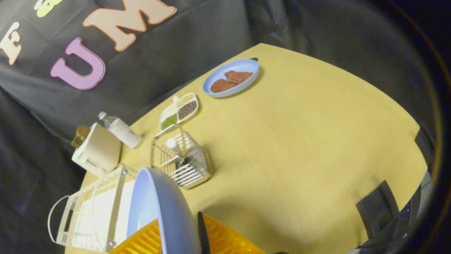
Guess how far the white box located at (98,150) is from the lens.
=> In camera coordinates, the white box located at (98,150) has a depth of 494 millimeters.
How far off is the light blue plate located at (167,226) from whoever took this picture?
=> Along the camera's viewing axis, the light blue plate located at (167,226) is 75 millimeters out.
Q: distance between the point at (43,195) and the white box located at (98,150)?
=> The direct distance between the point at (43,195) and the white box located at (98,150) works out to 551 millimeters.
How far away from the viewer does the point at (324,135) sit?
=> The point at (324,135) lies at roughly 291 millimeters from the camera.
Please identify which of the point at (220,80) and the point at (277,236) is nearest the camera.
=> Comparing how far the point at (220,80) and the point at (277,236) are from the camera, the nearer is the point at (277,236).
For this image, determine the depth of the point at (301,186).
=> Judging by eye, the point at (301,186) is 242 millimeters from the camera.
